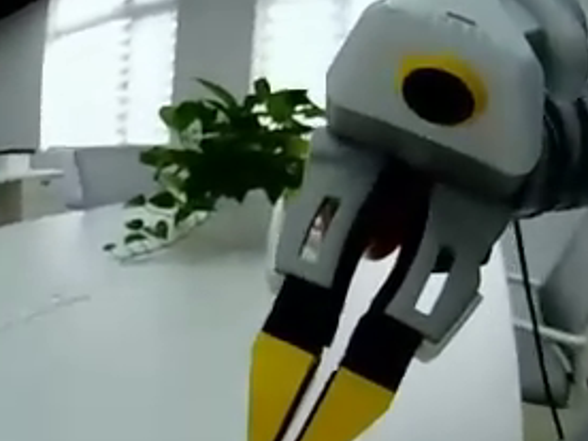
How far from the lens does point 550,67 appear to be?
0.126m

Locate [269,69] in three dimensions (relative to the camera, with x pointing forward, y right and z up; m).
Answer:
(2.862, -0.134, 1.001)

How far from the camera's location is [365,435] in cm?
34.0

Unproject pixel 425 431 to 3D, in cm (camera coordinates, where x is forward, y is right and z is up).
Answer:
(35.3, 12.0, -17.7)

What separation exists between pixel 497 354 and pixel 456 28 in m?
0.522

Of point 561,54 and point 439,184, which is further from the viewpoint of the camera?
point 439,184

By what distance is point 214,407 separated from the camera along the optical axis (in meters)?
0.357

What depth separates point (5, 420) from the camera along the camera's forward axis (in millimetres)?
285

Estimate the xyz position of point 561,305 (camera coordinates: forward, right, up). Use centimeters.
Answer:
(132.6, 91.6, -23.6)

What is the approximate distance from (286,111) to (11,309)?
25.09 inches

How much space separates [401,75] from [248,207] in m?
0.814

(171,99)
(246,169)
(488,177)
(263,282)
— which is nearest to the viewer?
(488,177)

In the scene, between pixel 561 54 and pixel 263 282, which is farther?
pixel 263 282

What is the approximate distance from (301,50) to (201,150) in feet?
6.900

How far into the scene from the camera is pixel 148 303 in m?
0.582

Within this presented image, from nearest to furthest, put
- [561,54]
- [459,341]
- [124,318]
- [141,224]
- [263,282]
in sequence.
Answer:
[561,54]
[124,318]
[459,341]
[263,282]
[141,224]

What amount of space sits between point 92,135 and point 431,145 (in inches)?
157.63

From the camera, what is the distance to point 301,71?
2.777 m

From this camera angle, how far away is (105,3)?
11.544 ft

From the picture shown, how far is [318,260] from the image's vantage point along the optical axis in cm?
15.5

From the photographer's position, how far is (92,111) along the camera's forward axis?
3.631 metres

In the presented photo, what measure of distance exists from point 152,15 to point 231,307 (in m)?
3.394

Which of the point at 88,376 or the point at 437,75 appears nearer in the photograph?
the point at 437,75
